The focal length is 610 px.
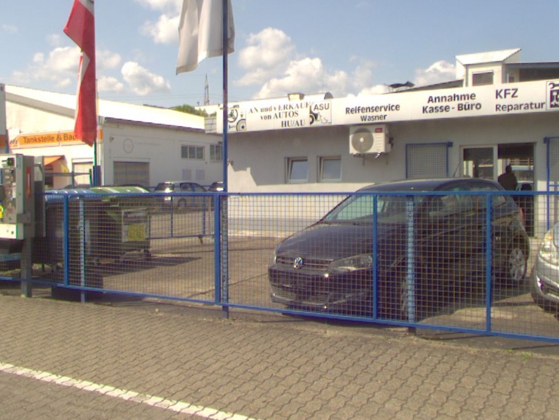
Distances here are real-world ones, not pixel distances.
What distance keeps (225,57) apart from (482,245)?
9.97ft

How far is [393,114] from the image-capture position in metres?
14.3

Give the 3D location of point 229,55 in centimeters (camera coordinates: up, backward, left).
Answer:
(154, -623, 53)

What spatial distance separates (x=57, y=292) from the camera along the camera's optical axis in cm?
771

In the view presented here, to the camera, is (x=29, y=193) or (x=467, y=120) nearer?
(x=29, y=193)

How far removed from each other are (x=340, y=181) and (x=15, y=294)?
9375 millimetres

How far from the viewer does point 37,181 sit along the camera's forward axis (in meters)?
7.77

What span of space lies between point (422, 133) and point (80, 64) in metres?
8.01

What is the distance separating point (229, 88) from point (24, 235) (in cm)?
329

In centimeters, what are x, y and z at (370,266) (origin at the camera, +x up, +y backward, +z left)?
(-50, -566, -83)

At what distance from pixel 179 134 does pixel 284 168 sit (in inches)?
767

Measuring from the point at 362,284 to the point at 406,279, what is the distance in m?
0.92

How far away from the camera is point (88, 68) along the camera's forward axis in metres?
12.7

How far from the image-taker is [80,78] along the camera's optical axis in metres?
12.7

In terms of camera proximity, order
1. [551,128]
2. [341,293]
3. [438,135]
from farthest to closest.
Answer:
1. [438,135]
2. [551,128]
3. [341,293]

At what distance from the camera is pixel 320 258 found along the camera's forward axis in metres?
5.82

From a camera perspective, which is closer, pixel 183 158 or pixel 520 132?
pixel 520 132

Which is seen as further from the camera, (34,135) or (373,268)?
(34,135)

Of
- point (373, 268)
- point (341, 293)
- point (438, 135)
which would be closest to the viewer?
point (373, 268)

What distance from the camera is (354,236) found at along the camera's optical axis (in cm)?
563

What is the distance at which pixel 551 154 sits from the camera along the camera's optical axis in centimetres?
1340

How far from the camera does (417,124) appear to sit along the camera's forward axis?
14.8 metres

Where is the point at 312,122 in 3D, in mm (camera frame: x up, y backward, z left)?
(2085, -15092, -819)
